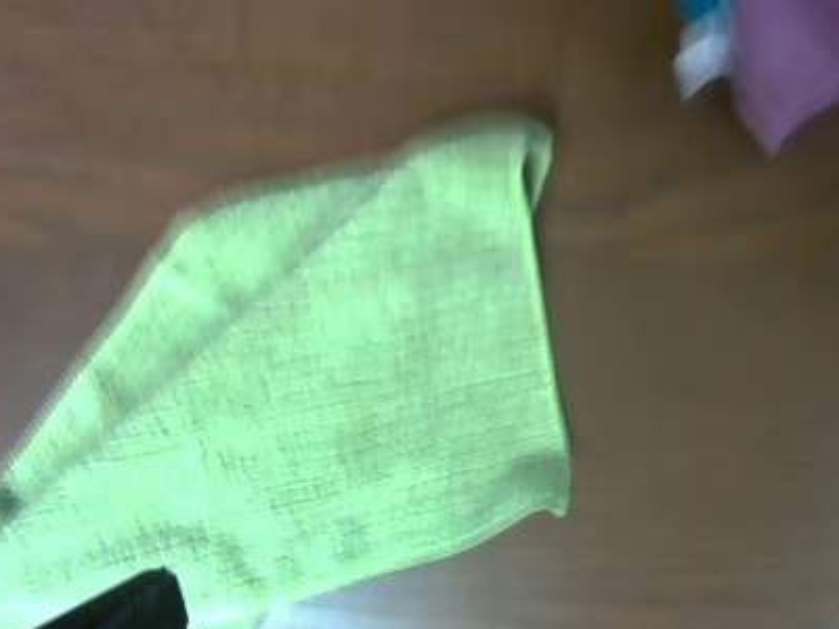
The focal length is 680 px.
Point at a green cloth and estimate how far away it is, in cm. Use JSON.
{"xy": [294, 437], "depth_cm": 30.2}
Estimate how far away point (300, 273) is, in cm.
29.8
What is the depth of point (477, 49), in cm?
29.8
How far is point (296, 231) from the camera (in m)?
0.297
